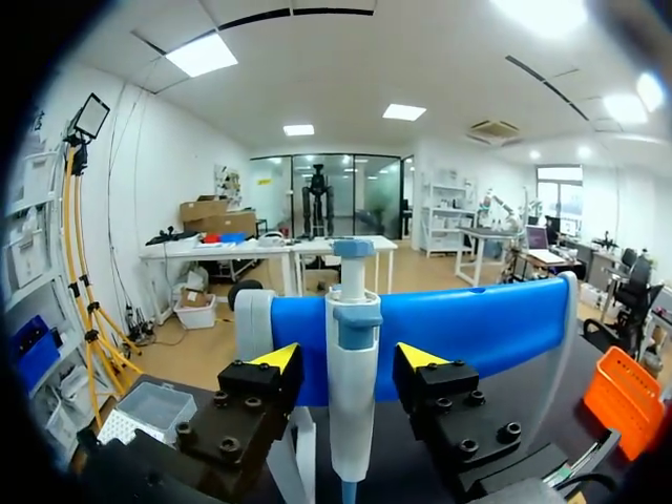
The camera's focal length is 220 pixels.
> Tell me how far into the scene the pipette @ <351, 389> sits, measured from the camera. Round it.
approximately 4 in
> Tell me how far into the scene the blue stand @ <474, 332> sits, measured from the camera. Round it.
approximately 5 in
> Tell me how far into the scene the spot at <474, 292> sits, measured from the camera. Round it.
approximately 5 in
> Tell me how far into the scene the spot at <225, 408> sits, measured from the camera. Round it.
approximately 2 in
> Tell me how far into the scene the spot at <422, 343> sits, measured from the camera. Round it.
approximately 5 in
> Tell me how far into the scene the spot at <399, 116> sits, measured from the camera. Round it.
approximately 121 in
